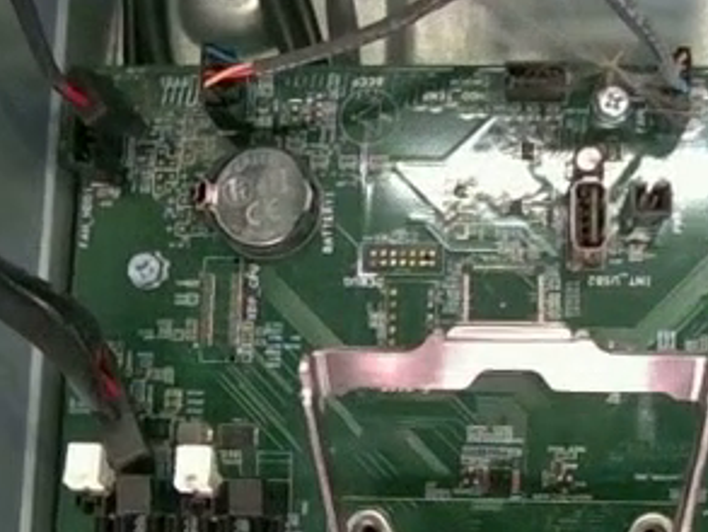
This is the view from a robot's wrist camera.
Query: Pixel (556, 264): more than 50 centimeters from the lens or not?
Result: No
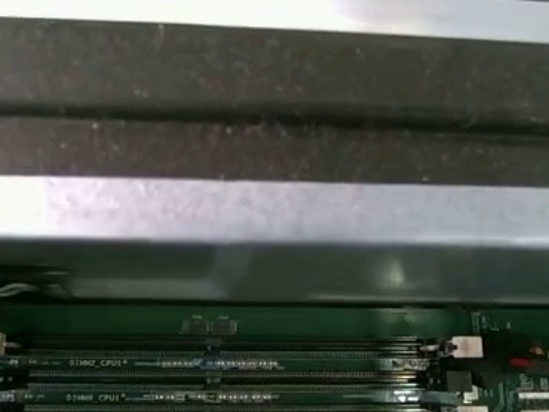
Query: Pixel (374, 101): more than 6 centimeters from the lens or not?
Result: No
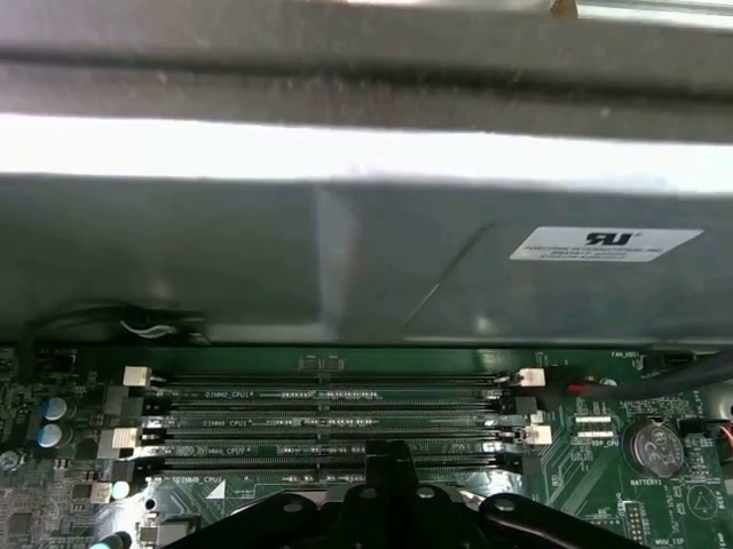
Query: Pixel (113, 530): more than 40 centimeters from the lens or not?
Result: No
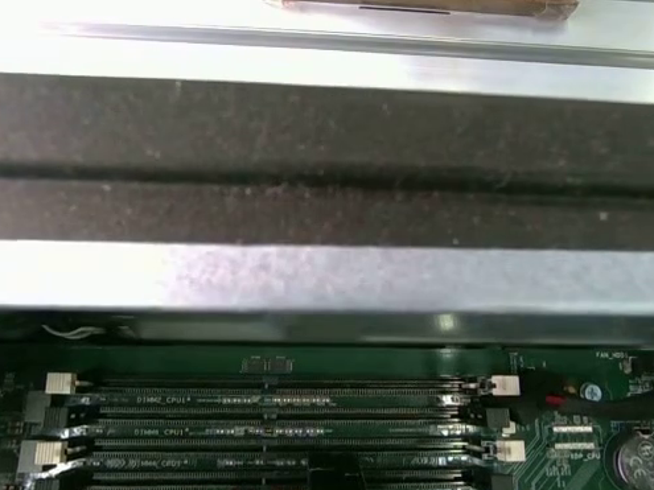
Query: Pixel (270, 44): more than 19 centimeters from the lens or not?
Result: Yes
